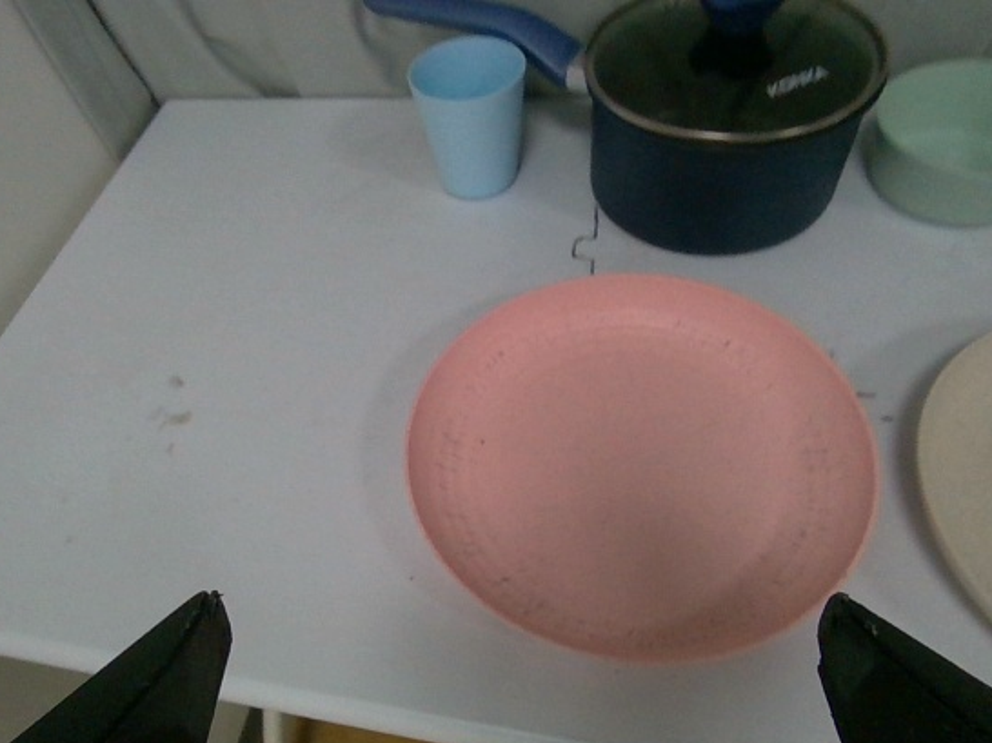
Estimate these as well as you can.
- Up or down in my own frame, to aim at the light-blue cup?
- Up.
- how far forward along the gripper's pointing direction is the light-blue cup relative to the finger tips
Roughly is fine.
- 43 cm.
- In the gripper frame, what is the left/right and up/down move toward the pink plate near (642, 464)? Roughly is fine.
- 10 cm right / 13 cm down.
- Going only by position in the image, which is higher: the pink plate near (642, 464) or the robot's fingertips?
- The pink plate near (642, 464).
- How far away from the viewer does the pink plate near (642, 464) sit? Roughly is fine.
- 39 cm.
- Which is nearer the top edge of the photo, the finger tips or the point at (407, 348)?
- The point at (407, 348).
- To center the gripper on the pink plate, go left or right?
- Right.
